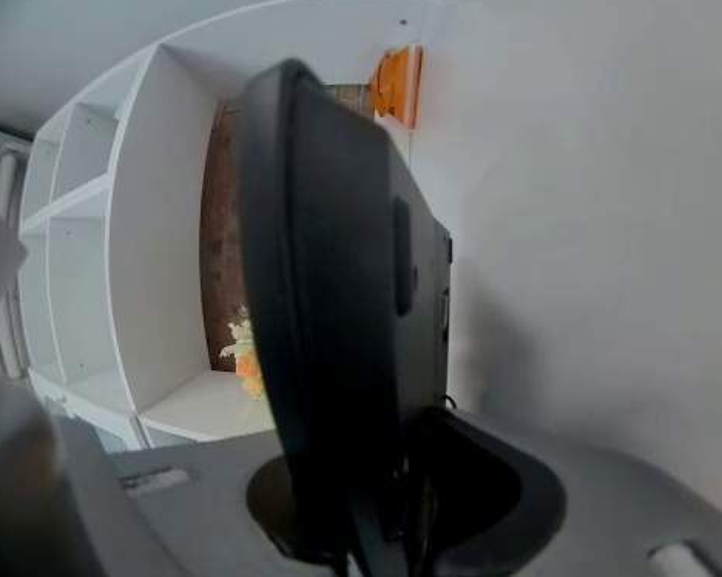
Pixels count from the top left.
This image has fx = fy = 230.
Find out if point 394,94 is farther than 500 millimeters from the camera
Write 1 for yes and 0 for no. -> 0
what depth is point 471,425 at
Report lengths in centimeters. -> 7.3 centimeters
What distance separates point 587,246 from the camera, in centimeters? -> 7.1 centimeters
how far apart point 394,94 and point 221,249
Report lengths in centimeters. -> 55.9 centimeters
